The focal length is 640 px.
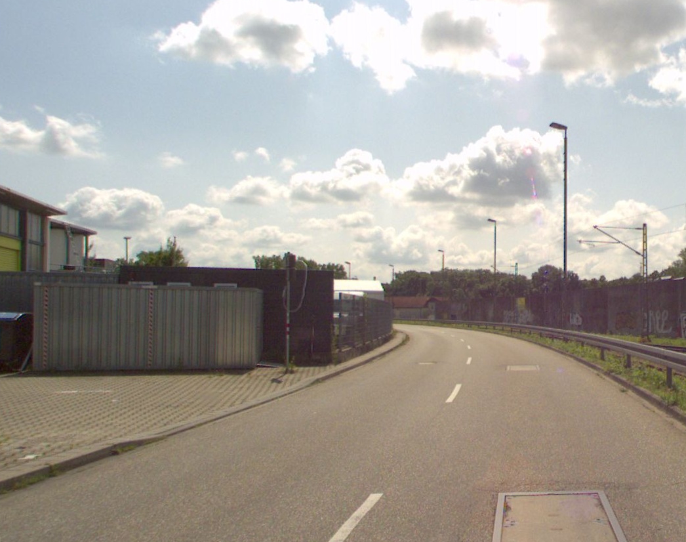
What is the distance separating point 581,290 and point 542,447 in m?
52.6

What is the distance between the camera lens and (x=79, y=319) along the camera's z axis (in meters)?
19.0

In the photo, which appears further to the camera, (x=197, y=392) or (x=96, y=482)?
(x=197, y=392)

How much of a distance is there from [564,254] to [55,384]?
1979cm

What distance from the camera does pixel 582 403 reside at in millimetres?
10119

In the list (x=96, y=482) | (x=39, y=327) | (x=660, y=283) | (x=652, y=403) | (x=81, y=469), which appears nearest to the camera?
(x=96, y=482)

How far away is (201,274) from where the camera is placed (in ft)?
71.1

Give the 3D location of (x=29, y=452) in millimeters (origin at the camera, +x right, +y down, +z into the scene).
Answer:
(-3265, 2030, 8487)

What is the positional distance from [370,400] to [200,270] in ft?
35.0

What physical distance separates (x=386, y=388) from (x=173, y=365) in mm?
7072

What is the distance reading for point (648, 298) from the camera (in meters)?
41.5

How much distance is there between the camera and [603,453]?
633cm

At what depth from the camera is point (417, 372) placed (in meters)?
17.9

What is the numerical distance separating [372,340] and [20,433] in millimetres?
19752

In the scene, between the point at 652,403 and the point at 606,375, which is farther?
the point at 606,375

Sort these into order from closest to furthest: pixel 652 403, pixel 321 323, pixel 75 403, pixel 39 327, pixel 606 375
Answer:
pixel 652 403 → pixel 75 403 → pixel 606 375 → pixel 39 327 → pixel 321 323

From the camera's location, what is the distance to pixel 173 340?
62.3 ft

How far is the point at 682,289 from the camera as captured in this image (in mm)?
36617

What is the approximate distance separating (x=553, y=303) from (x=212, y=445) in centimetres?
6009

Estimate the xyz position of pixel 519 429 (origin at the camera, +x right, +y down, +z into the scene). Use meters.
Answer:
(2.31, 2.06, 8.06)

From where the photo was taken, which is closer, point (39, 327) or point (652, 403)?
point (652, 403)

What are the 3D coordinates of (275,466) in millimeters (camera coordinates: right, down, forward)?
(-608, 1998, 7018)

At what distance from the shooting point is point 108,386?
50.5 feet
